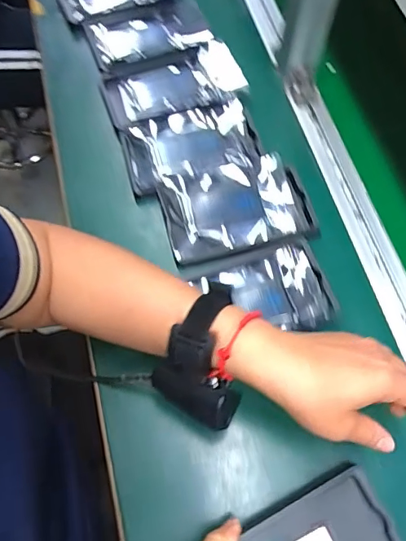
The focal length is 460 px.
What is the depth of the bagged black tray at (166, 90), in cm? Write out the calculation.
Endpoints: (108, 113), (238, 63)
Real size: about 17.7 cm
Size in pixels = sqrt((238 - 108)^2 + (113 - 63)^2) = 139 px
Depth = focal length * real size / size in pixels = 460 * 17.7 / 139 = 58.6 cm
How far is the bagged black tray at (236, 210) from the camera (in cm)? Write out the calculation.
Endpoints: (165, 226), (304, 190)
Real size: about 15.8 cm
Size in pixels = sqrt((304 - 165)^2 + (226 - 190)^2) = 144 px
Depth = focal length * real size / size in pixels = 460 * 15.8 / 144 = 50.5 cm
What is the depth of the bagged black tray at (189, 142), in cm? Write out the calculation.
Endpoints: (127, 168), (246, 113)
Real size: about 15.7 cm
Size in pixels = sqrt((246 - 127)^2 + (168 - 113)^2) = 131 px
Depth = focal length * real size / size in pixels = 460 * 15.7 / 131 = 55.1 cm
